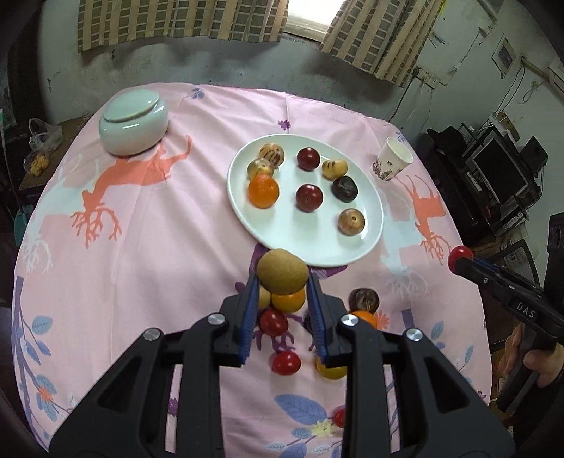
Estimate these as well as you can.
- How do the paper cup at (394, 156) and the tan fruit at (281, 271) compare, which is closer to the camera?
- the tan fruit
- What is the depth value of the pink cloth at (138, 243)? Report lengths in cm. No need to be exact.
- 24 cm
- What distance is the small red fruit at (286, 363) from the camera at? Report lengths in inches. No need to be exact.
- 8 in
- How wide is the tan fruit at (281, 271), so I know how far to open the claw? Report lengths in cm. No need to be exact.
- 3 cm
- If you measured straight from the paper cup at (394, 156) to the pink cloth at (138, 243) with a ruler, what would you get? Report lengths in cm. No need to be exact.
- 46 cm
